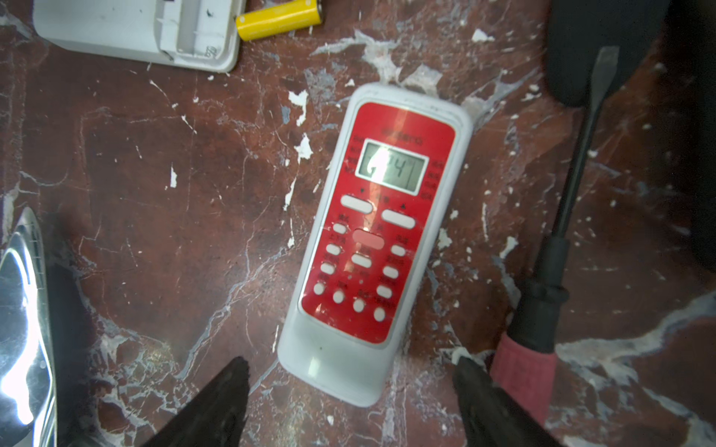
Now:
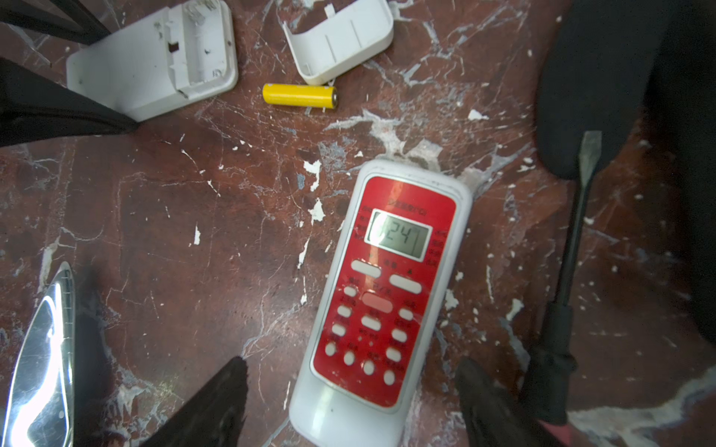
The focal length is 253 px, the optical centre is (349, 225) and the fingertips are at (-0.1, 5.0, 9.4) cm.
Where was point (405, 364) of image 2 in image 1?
[396, 300]
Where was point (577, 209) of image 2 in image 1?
[583, 137]
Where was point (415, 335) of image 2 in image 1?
[407, 271]
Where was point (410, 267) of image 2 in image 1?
[403, 201]
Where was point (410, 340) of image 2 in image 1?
[402, 276]
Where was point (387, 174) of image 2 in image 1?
[381, 99]
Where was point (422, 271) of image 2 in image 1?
[416, 205]
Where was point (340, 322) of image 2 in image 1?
[329, 260]
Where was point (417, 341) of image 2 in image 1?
[409, 276]
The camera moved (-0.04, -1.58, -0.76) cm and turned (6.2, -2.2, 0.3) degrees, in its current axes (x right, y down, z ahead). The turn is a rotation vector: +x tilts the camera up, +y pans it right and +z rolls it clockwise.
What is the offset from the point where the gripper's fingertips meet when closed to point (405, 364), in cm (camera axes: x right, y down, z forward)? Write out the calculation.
Match in image 1: (396, 300)
Lens distortion: small, but non-square pixels can throw off triangulation
Depth by eye ~ 11.2 cm
Right of the camera ~ 2.5 cm
Down from the camera ~ 5.8 cm
From the fingertips = (right, down, depth) - fingertips = (2.5, 5.8, 11.2) - (-0.1, 5.0, 9.4) = (2.6, 0.8, 1.8) cm
Between the fingers? maybe
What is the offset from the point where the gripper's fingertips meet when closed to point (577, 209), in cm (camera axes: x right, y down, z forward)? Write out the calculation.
Match in image 1: (583, 137)
Lens distortion: small
Without the rotation = (583, 137) rotated by (-6.2, 2.2, -0.3) degrees = (593, 163)
Shift in y = 163 - 209 = -46 px
Pixels from centre = 163 - 225 = -62 px
Depth = (focal length * move down - pixels from centre * move ahead) / shift = (253 * (-1.58) - (-62) * (-0.76)) / (-46) = (-399.74 - 47.12) / (-46) = -446.86 / (-46) = 9.7 cm
Right of the camera = (x - centre x) * depth / focal length = (577 - 349) * 9.7 / 253 = 8.7 cm
Down from the camera = (y - centre y) * depth / focal length = (209 - 225) * 9.7 / 253 = -0.6 cm
From the fingertips = (right, down, depth) - fingertips = (8.7, -0.6, 9.7) - (-0.1, 5.0, 9.4) = (8.8, -5.6, 0.3) cm
Between the fingers? no
